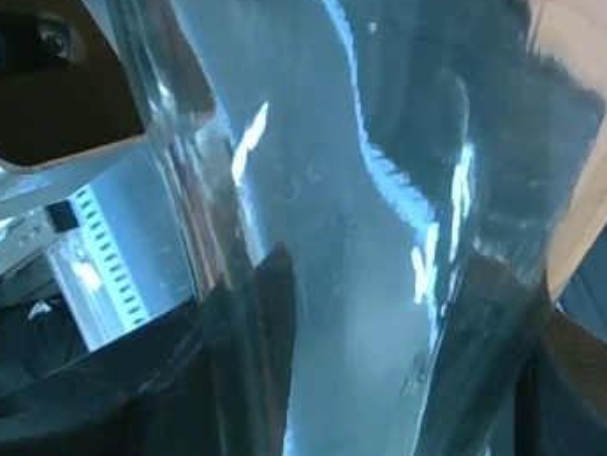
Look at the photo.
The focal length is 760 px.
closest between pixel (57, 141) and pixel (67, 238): pixel (57, 141)
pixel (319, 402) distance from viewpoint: 8.1 cm
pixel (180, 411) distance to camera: 8.6 cm
